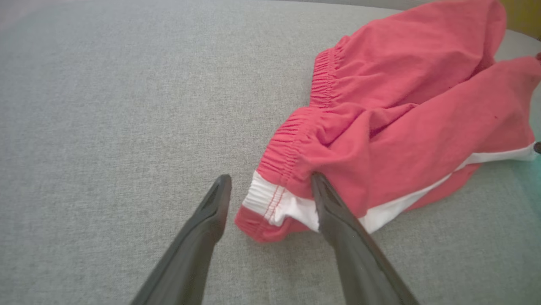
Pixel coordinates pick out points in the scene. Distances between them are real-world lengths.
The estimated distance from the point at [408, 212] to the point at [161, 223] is 17.9 centimeters.
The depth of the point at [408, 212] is 15.6 centimeters.
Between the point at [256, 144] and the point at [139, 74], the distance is 13.7 centimeters.
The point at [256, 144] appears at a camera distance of 16.6 centimeters.
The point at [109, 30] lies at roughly 23.4 centimeters from the camera.
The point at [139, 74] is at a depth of 19.4 centimeters.
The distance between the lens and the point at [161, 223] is 13.5 centimeters.
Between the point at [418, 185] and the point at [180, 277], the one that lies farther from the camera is the point at [418, 185].
